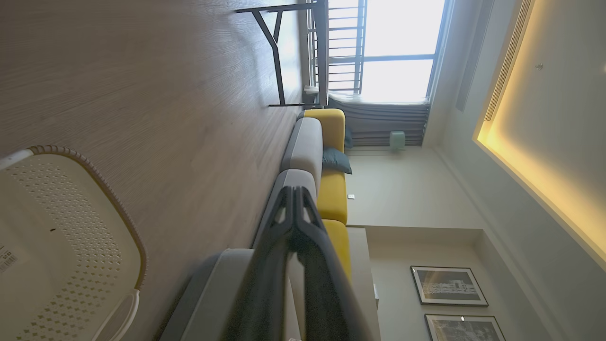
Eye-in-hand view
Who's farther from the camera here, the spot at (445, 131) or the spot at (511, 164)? the spot at (445, 131)
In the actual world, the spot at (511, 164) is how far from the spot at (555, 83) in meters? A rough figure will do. 0.9 meters
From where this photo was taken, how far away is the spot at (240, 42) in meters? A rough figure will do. 1.2 meters
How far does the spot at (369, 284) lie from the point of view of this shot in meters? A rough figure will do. 1.9 meters
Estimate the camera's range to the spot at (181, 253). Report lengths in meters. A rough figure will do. 0.8 meters
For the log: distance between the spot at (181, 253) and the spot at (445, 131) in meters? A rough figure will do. 3.8 meters
